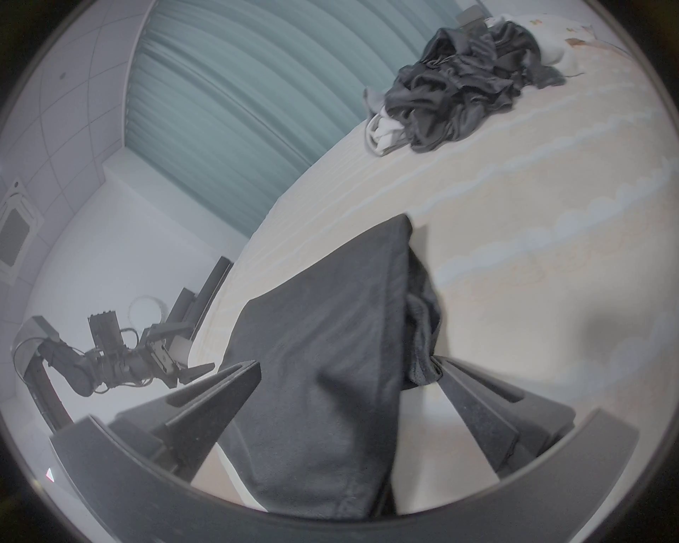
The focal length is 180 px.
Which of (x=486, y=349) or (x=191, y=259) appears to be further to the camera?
(x=191, y=259)

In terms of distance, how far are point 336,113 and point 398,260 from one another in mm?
1521

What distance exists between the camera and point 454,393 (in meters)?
0.06

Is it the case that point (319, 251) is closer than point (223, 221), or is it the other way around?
point (319, 251)

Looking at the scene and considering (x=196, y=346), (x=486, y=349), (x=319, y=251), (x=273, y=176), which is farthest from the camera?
(x=273, y=176)

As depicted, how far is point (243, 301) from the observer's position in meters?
0.46

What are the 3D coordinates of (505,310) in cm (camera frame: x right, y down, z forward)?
(8.3, 1.9, 7.1)

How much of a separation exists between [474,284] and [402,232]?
2.28 inches

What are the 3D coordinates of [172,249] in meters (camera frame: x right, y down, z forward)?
(-2.336, -0.321, 2.000)

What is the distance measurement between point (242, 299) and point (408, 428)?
51.7 cm

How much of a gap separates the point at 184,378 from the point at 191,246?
108.88 inches

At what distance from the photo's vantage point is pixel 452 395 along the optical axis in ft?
0.20

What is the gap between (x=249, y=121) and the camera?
118.5 centimetres

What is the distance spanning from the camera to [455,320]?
0.291 feet

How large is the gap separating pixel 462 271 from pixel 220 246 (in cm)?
276.1

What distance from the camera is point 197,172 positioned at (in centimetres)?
167.3

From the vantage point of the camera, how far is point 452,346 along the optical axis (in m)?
0.08

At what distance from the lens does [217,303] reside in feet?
2.61

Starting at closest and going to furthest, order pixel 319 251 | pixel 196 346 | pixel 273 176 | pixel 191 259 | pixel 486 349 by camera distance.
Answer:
pixel 486 349
pixel 319 251
pixel 196 346
pixel 273 176
pixel 191 259

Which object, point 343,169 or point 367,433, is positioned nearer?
point 367,433

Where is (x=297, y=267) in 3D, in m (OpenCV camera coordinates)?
(-0.069, -0.007, 0.295)

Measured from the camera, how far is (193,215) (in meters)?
2.02

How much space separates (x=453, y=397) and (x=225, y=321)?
0.61 m
